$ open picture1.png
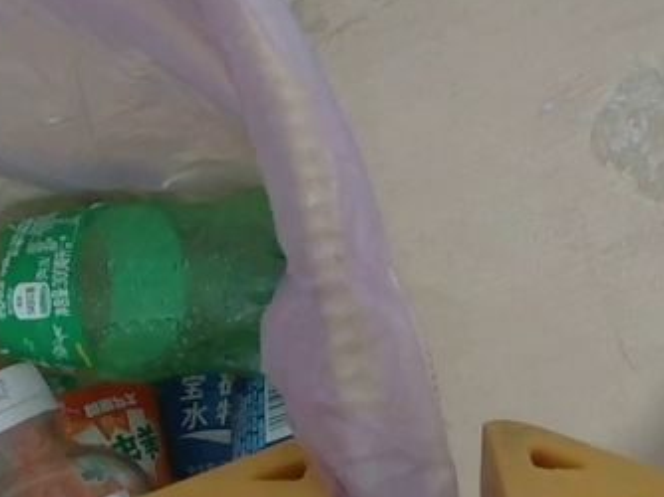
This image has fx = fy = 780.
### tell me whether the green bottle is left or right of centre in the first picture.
left

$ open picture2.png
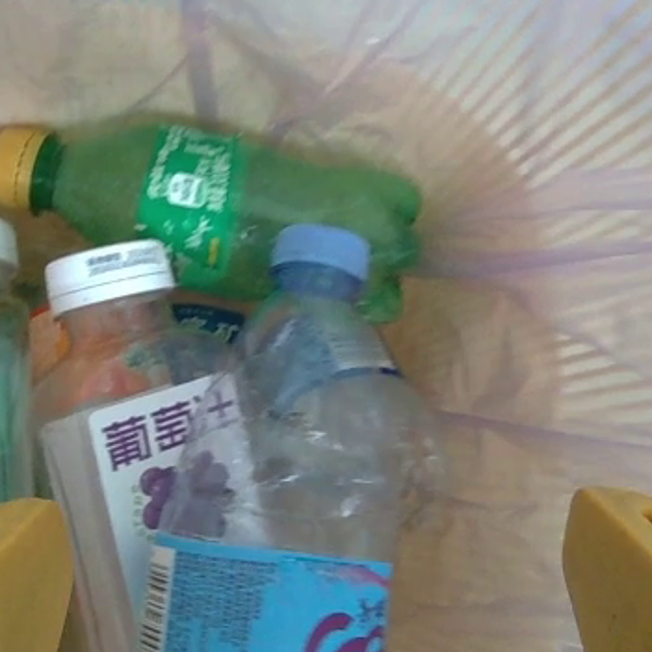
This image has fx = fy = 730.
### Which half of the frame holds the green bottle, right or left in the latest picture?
left

